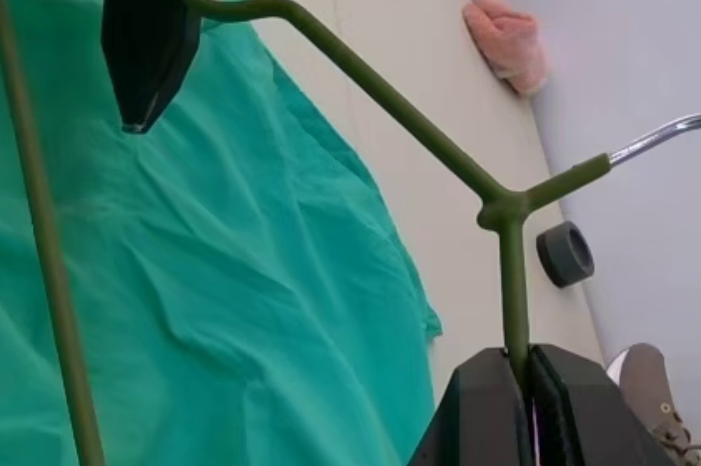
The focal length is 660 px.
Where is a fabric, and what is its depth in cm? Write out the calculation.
Pixel: (505, 34)
Edge pixels: (485, 56), (539, 23)
Size in the image = √((539 − 485)² + (56 − 23)²) = 63 px
Actual size ≈ 7.3 cm
Distance from the camera = focal length × actual size / size in the image = 660 × 7.3 / 63 = 76.5 cm
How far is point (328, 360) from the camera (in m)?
0.30
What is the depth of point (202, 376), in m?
0.25
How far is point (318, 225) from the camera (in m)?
0.36
